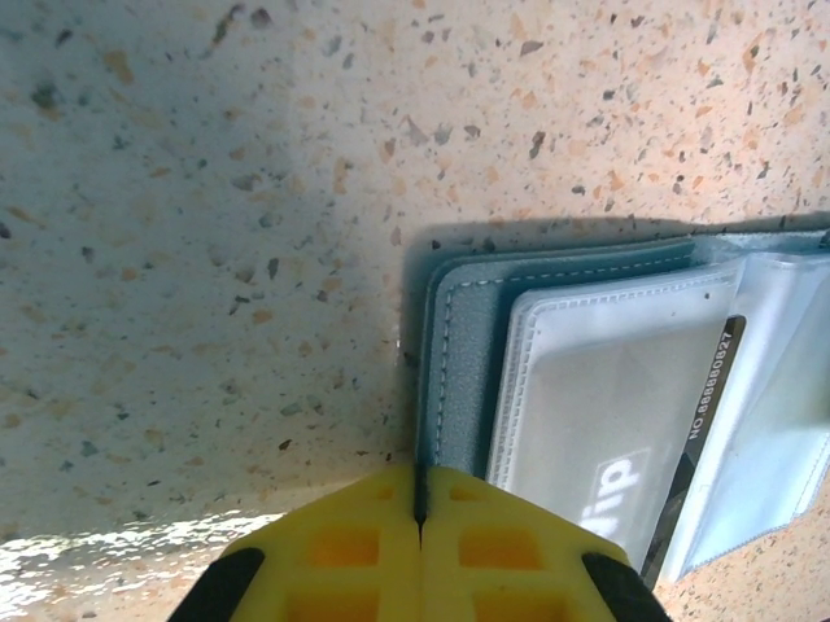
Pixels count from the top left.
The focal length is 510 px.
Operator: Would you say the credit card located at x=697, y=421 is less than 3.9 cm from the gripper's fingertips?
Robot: no
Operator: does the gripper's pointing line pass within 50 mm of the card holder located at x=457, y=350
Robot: yes
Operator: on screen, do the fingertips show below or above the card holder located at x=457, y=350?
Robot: below
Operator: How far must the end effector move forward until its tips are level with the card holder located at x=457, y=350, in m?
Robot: 0.005
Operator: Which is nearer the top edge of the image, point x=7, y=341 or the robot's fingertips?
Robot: point x=7, y=341
